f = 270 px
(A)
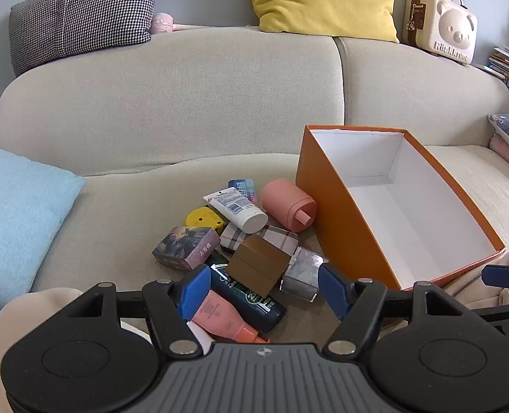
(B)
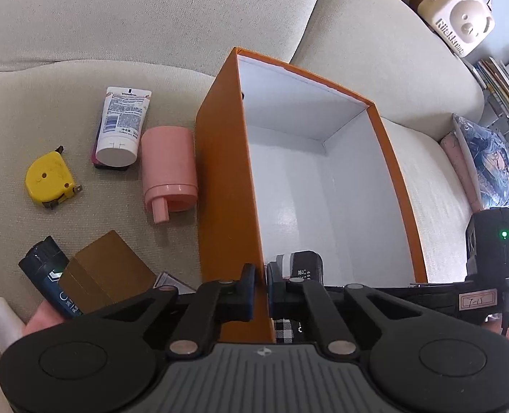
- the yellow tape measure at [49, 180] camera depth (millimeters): 204
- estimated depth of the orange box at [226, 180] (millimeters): 212
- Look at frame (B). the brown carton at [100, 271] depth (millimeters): 172
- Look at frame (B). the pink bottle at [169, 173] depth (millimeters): 230
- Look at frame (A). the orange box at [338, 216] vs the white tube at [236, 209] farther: white tube
